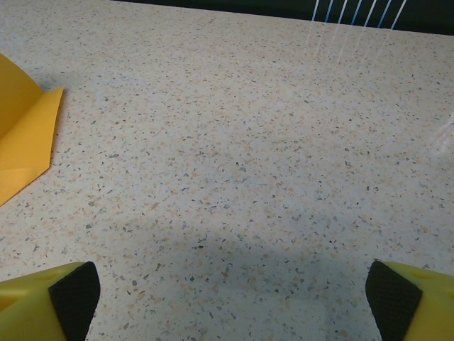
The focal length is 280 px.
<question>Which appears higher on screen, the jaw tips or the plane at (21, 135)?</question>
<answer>The plane at (21, 135) is higher in the picture.</answer>
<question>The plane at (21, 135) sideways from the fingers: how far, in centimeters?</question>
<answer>It's 17.0 centimeters left.</answer>
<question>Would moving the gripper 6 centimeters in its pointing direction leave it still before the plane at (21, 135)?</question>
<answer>yes</answer>
